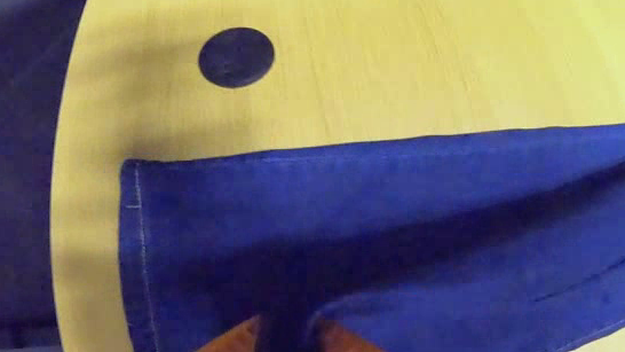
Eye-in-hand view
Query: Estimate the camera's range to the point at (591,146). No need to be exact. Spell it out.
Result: twenty-three centimetres
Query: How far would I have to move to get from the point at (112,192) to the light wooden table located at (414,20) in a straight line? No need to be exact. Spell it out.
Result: twenty-six centimetres
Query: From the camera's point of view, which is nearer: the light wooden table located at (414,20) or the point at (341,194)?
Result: the point at (341,194)
